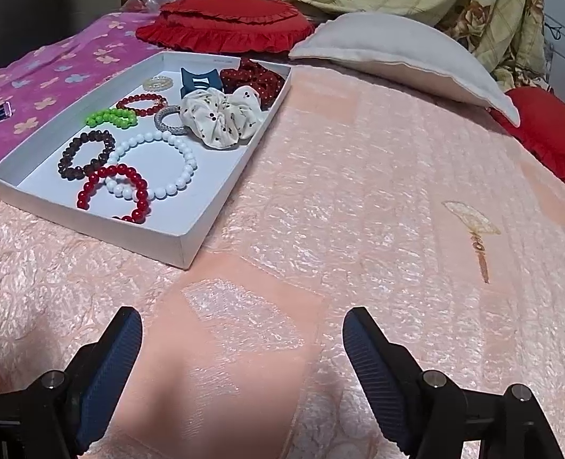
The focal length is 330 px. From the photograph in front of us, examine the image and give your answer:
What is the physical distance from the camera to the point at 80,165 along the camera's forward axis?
10.52 inches

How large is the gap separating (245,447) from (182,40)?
607 millimetres

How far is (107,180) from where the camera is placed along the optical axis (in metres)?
0.25

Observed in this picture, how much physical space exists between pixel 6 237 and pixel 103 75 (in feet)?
1.21

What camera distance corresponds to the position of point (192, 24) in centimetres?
50.8

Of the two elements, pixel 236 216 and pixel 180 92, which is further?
pixel 180 92

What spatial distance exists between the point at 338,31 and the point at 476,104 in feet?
0.92

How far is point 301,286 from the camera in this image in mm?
217

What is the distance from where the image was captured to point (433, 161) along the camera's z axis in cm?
37.1

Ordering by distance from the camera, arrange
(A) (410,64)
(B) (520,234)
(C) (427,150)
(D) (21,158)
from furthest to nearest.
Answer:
1. (A) (410,64)
2. (C) (427,150)
3. (B) (520,234)
4. (D) (21,158)

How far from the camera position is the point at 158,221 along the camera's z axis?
0.770 ft

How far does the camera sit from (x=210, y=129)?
29.6cm

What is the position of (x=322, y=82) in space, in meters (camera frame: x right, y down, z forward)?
(0.069, -0.231, 0.481)

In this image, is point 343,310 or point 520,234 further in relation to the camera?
point 520,234

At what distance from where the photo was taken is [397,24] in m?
0.51

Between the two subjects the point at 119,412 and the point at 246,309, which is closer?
the point at 119,412

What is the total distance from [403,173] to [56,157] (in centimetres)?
36.7

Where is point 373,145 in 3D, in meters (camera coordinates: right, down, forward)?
(0.110, -0.098, 0.370)

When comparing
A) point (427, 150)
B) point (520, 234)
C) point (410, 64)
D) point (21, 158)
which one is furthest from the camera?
point (410, 64)

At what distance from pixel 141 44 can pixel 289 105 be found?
0.41 metres

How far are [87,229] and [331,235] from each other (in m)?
0.18

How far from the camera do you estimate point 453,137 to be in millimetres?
433

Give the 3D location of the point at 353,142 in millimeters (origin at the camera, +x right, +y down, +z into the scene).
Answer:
(83, -99, 362)
